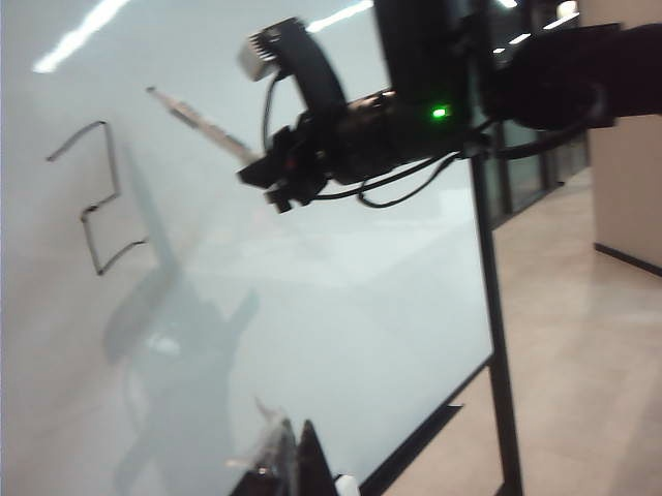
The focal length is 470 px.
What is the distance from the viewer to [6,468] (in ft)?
1.275

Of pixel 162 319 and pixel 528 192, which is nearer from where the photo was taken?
pixel 162 319

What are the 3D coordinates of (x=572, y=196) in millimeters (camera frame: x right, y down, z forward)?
(2373, -536, 4814)

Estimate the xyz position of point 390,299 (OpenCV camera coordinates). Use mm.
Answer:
(81, 80, 752)

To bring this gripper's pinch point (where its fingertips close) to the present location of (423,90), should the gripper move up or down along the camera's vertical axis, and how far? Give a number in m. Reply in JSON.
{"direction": "up", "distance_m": 0.141}

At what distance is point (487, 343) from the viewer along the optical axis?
0.998 metres

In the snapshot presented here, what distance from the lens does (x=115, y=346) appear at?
451 millimetres

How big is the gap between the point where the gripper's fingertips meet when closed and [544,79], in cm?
27.2

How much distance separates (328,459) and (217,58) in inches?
21.19

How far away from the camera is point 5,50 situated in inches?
14.94

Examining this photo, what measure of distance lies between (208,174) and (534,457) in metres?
1.560

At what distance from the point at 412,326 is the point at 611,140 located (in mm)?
2621

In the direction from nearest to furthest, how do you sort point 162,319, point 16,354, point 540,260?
1. point 16,354
2. point 162,319
3. point 540,260

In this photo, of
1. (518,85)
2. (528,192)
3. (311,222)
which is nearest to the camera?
(518,85)

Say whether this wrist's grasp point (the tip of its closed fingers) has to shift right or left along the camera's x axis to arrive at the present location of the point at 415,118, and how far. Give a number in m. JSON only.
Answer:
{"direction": "right", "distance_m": 0.059}

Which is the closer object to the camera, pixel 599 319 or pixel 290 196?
pixel 290 196

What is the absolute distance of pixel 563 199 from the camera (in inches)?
187.33

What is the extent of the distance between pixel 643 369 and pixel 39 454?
84.15 inches

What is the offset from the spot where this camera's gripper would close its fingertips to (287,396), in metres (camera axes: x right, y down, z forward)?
(-0.059, 0.151, 0.509)

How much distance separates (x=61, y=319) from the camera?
1.367 ft

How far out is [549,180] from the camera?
506.1 cm

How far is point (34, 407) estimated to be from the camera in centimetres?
40.3

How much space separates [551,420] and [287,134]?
177.7 centimetres

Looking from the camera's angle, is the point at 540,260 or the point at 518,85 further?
the point at 540,260

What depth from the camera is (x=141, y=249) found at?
0.466 metres

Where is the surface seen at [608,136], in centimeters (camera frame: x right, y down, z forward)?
(160.5, -67.2, 281.9)

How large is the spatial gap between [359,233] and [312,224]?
9.4 centimetres
